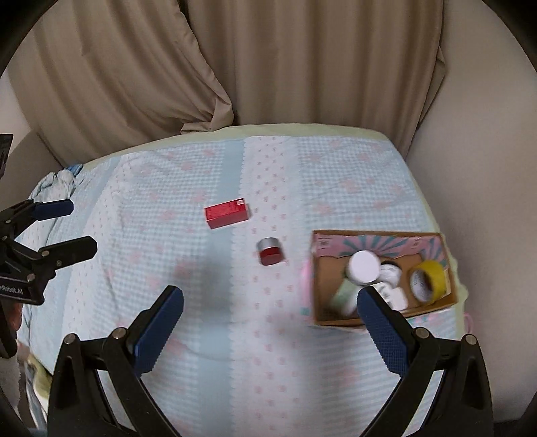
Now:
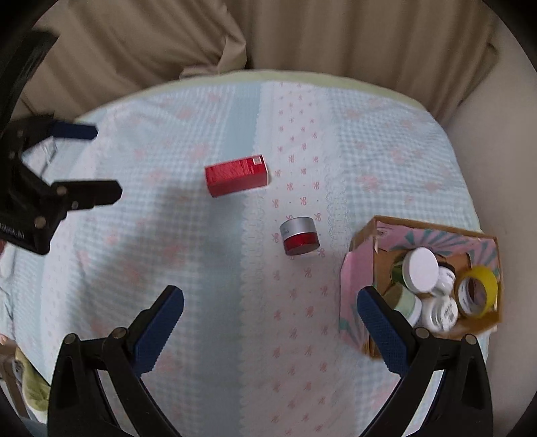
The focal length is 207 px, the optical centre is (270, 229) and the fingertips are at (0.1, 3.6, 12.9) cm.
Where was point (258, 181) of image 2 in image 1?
[241, 216]
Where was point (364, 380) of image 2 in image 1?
[326, 355]
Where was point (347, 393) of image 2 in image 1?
[313, 365]
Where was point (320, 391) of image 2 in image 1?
[292, 363]
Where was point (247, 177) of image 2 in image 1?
[234, 214]
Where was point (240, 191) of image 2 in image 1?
[229, 224]
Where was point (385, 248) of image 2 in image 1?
[334, 255]
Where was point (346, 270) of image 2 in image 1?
[305, 272]
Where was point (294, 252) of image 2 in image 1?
[267, 263]
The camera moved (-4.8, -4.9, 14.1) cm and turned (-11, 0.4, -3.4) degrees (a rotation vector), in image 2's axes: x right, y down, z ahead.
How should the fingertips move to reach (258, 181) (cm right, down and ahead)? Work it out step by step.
In image 1: (241, 216)
Lens distortion: small
With the camera's turn undone = (241, 216) rotated by (11, -0.4, 3.4) degrees = (241, 173)
Shift in x = 241 - 258 = -17 px
Pixels from centre = 241 - 270 = -29 px
Depth = (focal length * move right - pixels from centre * move ahead) / shift = (207 * (-4.8) - (-29) * 14.1) / (-17) = (-993.6 - (-408.9)) / (-17) = -584.7 / (-17) = 34.4 cm
Right of the camera ≈ -2.0 cm
Down from the camera ≈ -8.2 cm
Offset = (right, down, depth) - fingertips = (-2.0, -8.2, 34.4) - (0.1, 3.6, 12.9) = (-2.1, -11.8, 21.5) cm
Between the fingers? no
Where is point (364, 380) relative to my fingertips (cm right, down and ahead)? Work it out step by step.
In image 1: (326, 355)
Lens distortion: too large to triangulate
Depth ≈ 22.9 cm
Right of the camera ≈ 14.4 cm
Down from the camera ≈ 23.0 cm
Offset = (right, down, depth) - fingertips = (14.4, 23.0, 22.9) - (0.1, 3.6, 12.9) = (14.3, 19.4, 10.0) cm
Between the fingers? no
